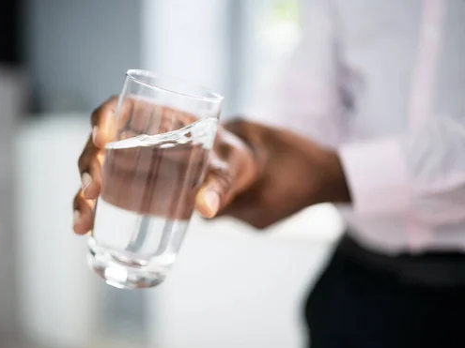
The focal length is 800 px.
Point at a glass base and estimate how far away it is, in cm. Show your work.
Position in the image: (121, 270)
Edges: (87, 255), (158, 284)
Size in the image = sqrt((158 - 87)^2 + (284 - 255)^2) = 77 px
True size ≈ 5.0 cm
Depth = focal length * true size / size in the image = 800 * 5.0 / 77 = 51.9 cm
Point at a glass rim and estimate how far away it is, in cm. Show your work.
Position in the image: (151, 74)
Edges: (126, 72), (223, 98)
Size in the image = sqrt((223 - 126)^2 + (98 - 72)^2) = 100 px
True size ≈ 6.5 cm
Depth = focal length * true size / size in the image = 800 * 6.5 / 100 = 52.0 cm
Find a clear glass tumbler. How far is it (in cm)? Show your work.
Position in the image: (150, 177)
Edges: (122, 286), (177, 80)
Size in the image = sqrt((177 - 122)^2 + (286 - 80)^2) = 213 px
True size ≈ 13.7 cm
Depth = focal length * true size / size in the image = 800 * 13.7 / 213 = 51.5 cm
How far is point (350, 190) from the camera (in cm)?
66.0
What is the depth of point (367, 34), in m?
0.757
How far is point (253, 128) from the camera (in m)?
0.689
